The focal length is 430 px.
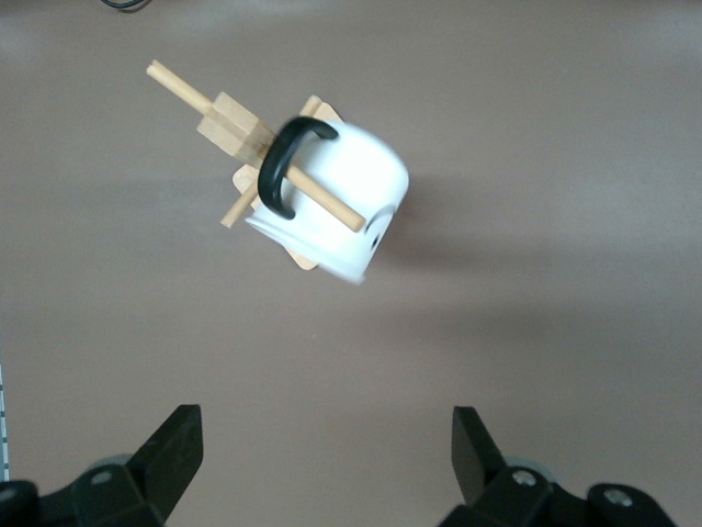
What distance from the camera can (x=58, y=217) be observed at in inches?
23.07

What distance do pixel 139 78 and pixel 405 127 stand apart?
1.183 ft

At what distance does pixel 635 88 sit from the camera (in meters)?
0.533

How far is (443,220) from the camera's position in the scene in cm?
55.8

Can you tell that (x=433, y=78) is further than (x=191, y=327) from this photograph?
No

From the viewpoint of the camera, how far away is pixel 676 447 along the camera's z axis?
0.566 metres

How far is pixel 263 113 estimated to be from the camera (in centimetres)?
55.9

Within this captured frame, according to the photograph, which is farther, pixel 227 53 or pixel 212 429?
pixel 212 429

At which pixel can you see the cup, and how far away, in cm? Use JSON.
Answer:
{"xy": [364, 174], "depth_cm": 26.9}

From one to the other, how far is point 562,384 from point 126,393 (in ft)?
1.979

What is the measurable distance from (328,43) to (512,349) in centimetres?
46.9

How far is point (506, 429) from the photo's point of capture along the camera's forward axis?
575 mm

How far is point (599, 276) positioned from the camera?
55.4 centimetres

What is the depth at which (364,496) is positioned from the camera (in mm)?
593

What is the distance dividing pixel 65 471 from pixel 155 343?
0.238 meters

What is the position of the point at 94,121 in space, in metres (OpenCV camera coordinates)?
(-0.352, -0.199, 0.572)

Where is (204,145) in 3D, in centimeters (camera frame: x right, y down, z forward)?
(-20.1, -16.4, 56.7)
